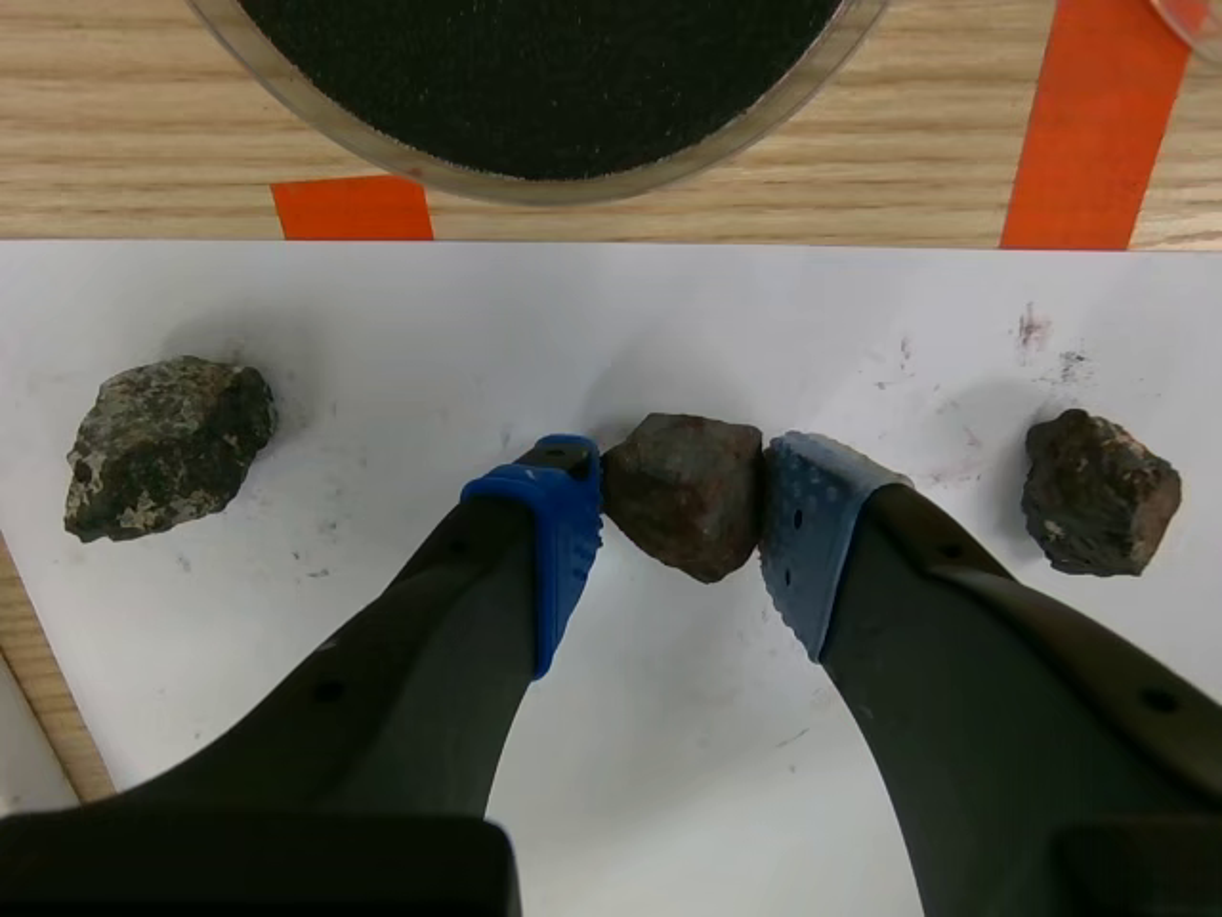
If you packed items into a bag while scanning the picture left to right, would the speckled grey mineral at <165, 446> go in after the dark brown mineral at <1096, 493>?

no

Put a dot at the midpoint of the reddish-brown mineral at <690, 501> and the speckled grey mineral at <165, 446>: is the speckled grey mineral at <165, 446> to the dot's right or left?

left

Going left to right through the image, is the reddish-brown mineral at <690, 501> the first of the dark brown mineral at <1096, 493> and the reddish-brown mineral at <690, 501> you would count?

yes

